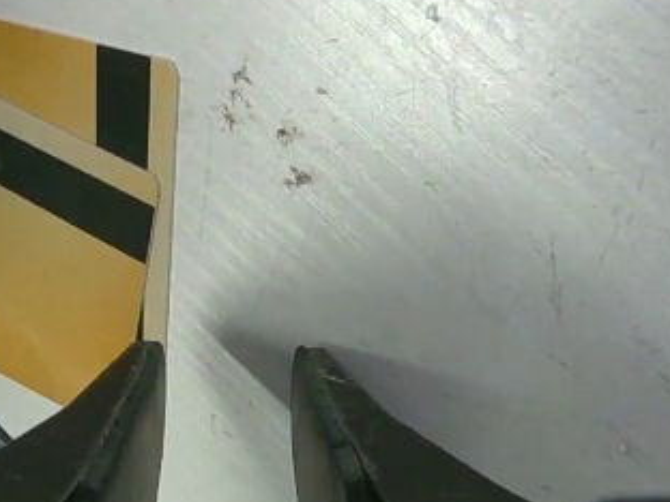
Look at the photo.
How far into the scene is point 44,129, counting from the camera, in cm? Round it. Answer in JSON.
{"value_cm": 16}
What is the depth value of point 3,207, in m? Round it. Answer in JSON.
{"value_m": 0.18}
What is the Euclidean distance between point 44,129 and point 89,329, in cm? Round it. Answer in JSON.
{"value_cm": 4}
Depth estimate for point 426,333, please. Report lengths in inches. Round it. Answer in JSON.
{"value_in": 5}
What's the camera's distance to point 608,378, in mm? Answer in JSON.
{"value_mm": 126}
